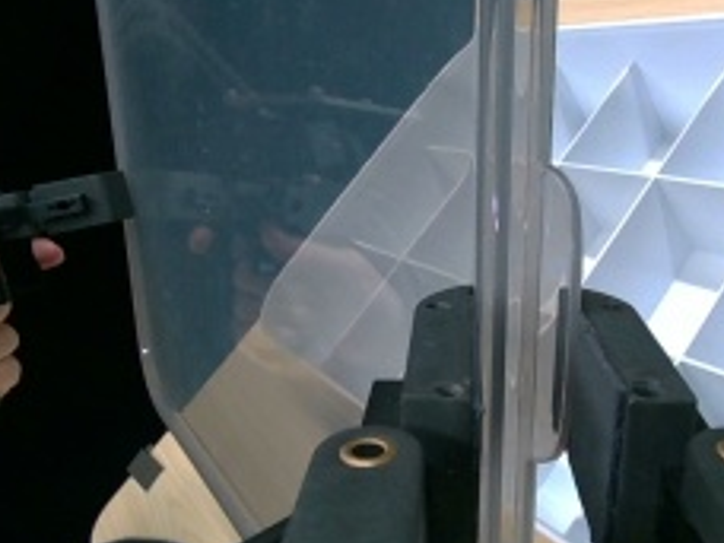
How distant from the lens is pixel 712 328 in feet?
0.796

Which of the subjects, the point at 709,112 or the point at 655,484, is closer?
the point at 655,484

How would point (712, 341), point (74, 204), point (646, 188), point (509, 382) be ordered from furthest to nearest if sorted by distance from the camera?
point (74, 204) → point (646, 188) → point (712, 341) → point (509, 382)

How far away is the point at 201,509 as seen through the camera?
1.557ft

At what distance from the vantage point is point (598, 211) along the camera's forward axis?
0.346 meters

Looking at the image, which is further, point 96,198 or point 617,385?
point 96,198

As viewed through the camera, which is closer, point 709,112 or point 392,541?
point 392,541

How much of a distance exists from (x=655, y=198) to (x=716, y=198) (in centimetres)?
2.8

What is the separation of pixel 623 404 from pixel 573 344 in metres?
0.019

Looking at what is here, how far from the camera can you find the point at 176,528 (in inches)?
18.91

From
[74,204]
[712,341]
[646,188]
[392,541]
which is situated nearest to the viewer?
[392,541]

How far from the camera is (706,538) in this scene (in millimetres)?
61

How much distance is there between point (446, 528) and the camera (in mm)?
78

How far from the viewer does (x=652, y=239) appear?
30.7 cm

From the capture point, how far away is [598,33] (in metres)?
0.368

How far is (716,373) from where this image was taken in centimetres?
22.2

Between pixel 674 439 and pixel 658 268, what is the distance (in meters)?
0.266

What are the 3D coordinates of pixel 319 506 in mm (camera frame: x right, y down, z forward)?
(-4, 22, 63)

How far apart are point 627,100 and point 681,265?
0.326 feet

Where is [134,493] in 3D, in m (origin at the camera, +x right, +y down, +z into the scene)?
(-0.169, 0.169, 0.542)

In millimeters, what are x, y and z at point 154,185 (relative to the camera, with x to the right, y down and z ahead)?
(-94, -39, 337)

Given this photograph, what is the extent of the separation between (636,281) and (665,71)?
0.399 ft
